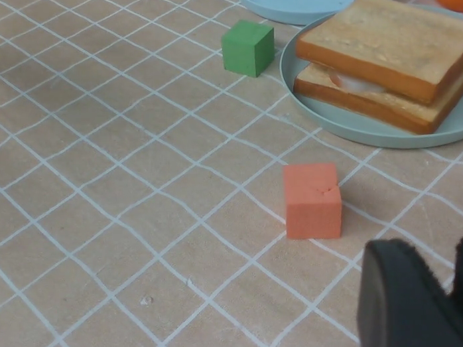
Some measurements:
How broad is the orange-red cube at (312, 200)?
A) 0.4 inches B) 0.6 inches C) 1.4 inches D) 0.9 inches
C
